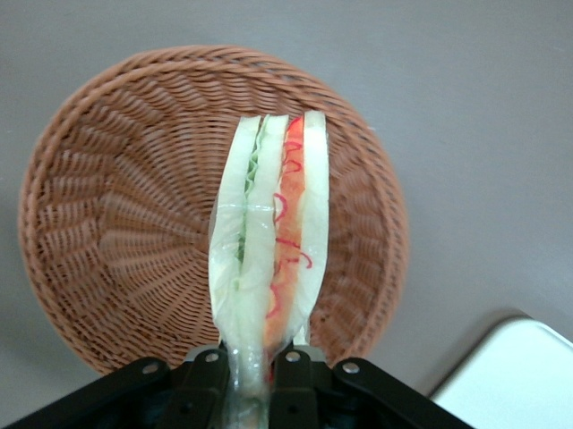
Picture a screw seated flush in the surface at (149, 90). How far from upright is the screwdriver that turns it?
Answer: 60 deg.
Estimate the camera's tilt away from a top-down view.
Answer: 13 deg.
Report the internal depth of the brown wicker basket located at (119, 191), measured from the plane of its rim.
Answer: 47 mm.
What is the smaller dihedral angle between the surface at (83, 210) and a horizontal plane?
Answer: 62 deg.
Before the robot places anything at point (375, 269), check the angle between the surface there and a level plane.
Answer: 66 deg.
